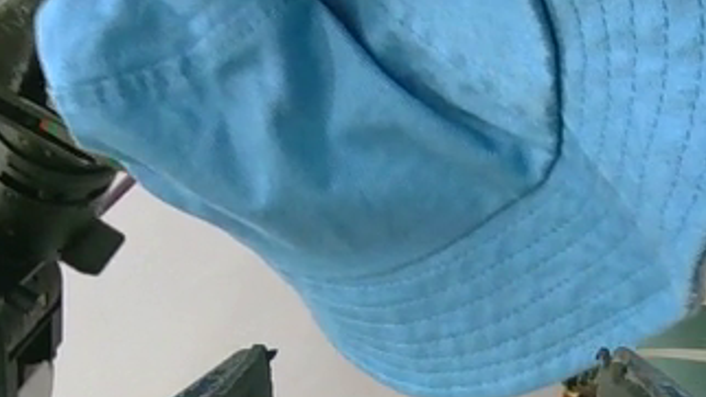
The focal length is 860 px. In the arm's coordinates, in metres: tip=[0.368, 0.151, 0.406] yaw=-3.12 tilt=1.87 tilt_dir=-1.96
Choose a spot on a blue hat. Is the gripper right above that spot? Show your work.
Blue hat: pixel (426, 18)
Where the gripper would land: below the picture
Offset right in the picture ~ 0.038 m
Offset up in the picture ~ 0.107 m
Picture right, in the arm's axes = (cos(yaw), sin(yaw)) = (cos(-3.12), sin(-3.12)) = (-1.000, -0.022)
Picture up, in the arm's axes = (-sin(yaw), cos(yaw)) = (0.022, -1.000)
Move = offset right * picture right + offset up * picture up = 0.038 * (-1.000, -0.022) + 0.107 * (0.022, -1.000) = (-0.036, -0.108) m
Goal = tip + move = (0.368, 0.151) + (-0.036, -0.108) = (0.332, 0.043) m
Distance to move = sqrt((-0.036)**2 + (-0.108)**2) = 0.114 m
Lined up (within 0.02 m)? 0.114 >= 0.02, so no
